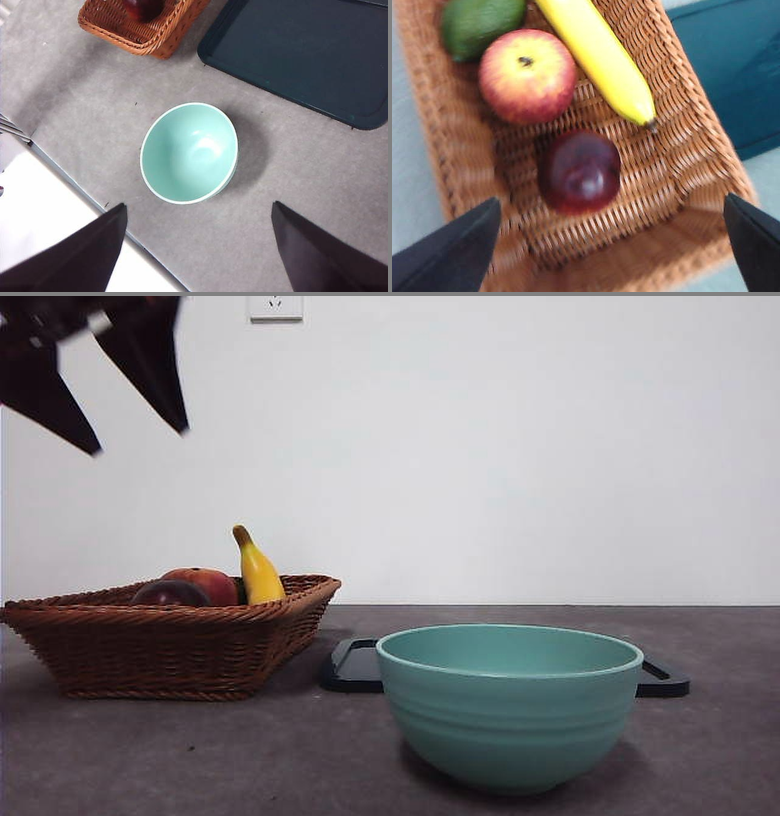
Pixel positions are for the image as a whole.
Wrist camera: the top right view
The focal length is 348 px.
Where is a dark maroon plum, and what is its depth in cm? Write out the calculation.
Pixel: (581, 172)
Edge pixels: (579, 129), (579, 213)
Size in the image = 213 - 129 = 84 px
True size: about 5.7 cm
Depth = focal length * true size / size in the image = 348 * 5.7 / 84 = 23.6 cm
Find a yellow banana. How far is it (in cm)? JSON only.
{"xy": [581, 24], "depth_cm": 28.1}
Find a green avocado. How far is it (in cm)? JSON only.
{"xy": [483, 10], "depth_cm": 26.7}
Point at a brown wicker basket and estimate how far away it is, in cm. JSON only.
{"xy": [684, 190], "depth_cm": 29.0}
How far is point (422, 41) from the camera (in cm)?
25.9
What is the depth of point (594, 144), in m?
0.237
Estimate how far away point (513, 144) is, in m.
0.290
